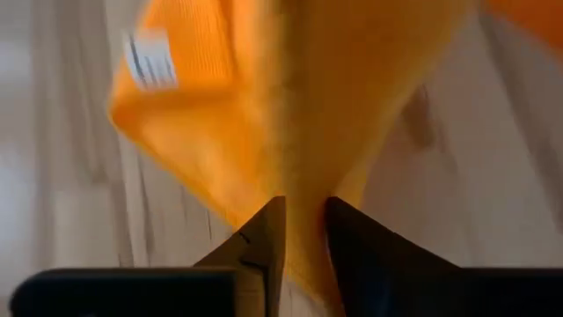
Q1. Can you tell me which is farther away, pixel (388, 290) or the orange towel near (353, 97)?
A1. the orange towel near (353, 97)

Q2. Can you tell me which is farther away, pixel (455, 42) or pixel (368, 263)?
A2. pixel (455, 42)

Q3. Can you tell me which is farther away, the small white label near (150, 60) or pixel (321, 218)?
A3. the small white label near (150, 60)

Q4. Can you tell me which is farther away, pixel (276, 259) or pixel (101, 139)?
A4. pixel (101, 139)

